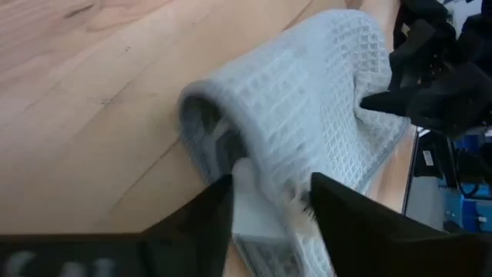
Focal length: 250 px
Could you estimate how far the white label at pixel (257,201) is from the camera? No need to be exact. 0.12m
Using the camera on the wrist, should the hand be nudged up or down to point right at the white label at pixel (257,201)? down
